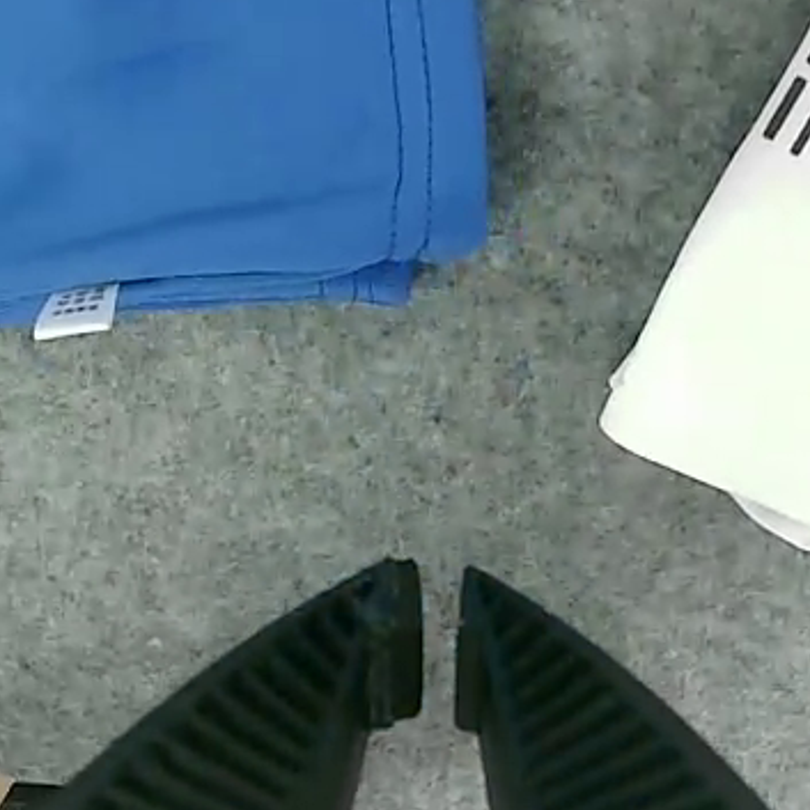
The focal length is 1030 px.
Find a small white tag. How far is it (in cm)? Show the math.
Pixel: (79, 310)
Endpoints: (37, 318), (116, 305)
Apparent size = sqrt((116 - 37)^2 + (318 - 305)^2) = 80 px
Actual size: about 1.7 cm
Depth = focal length * actual size / apparent size = 1030 * 1.7 / 80 = 21.9 cm
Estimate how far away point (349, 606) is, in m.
0.124
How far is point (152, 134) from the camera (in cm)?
20.5
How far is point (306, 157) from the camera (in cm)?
20.6
